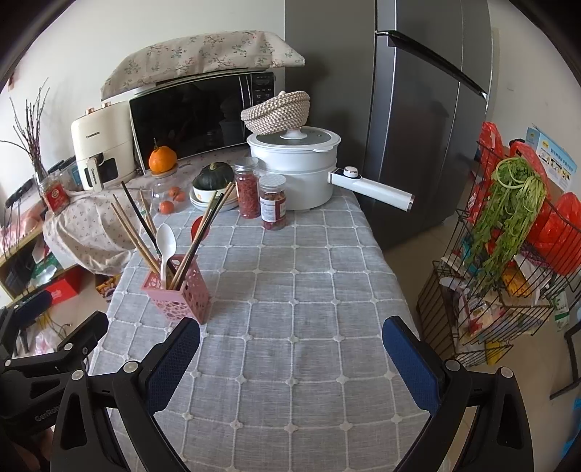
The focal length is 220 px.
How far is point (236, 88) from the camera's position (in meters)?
0.52

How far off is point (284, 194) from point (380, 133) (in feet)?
1.06

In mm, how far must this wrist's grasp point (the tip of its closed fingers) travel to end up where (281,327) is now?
230

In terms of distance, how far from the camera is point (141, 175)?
2.001 feet

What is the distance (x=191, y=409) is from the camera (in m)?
0.24

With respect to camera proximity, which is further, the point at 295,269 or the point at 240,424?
the point at 295,269

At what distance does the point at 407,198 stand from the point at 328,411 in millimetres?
436

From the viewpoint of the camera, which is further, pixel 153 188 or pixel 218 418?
pixel 153 188

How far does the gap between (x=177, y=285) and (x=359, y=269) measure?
33.1 centimetres

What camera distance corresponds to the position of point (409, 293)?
2.442ft

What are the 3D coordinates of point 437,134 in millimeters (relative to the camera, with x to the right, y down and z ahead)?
(509, -426, 580)

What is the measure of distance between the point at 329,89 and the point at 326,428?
0.86 m

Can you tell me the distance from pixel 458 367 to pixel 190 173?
729 millimetres

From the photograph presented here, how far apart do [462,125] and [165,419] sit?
1.26 m

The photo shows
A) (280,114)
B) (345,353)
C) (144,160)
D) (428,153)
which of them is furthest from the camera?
(428,153)

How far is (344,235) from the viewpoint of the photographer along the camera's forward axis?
1.647ft

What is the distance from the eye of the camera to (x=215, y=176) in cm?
53.0

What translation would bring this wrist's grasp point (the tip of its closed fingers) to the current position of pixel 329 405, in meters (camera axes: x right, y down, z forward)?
(0.049, 0.165, 0.119)

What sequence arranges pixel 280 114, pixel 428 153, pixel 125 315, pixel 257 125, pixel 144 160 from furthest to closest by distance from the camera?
pixel 428 153 > pixel 144 160 > pixel 257 125 > pixel 280 114 > pixel 125 315

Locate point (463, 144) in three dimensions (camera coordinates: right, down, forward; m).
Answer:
(0.782, -0.505, 0.703)

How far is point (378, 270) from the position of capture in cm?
42.6

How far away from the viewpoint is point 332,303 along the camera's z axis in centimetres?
37.6

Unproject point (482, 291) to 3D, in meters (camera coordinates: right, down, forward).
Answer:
(0.387, 0.072, 0.328)

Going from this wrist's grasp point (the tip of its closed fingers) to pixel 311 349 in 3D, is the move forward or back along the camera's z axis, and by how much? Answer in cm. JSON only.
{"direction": "forward", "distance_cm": 18.6}

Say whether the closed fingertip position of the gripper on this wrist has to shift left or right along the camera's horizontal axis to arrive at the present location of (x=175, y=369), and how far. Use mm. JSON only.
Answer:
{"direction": "left", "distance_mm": 51}

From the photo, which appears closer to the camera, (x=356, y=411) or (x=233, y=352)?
(x=356, y=411)

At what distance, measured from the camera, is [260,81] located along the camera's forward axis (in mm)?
525
